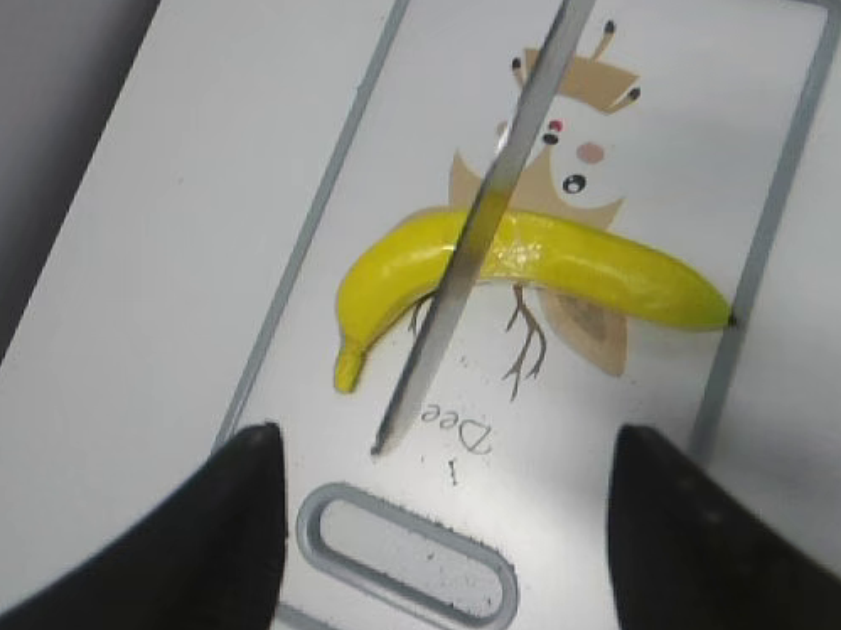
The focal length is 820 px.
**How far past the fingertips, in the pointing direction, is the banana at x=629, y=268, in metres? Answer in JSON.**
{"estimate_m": 0.231}

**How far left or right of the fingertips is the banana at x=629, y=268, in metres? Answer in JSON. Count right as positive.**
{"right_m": 0.081}

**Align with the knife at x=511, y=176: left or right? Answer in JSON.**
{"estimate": "right"}

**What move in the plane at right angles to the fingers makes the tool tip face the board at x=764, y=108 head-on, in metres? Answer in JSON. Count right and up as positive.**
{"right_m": 0.149, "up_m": 0.008}

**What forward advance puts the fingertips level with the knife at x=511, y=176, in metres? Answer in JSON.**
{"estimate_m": 0.292}

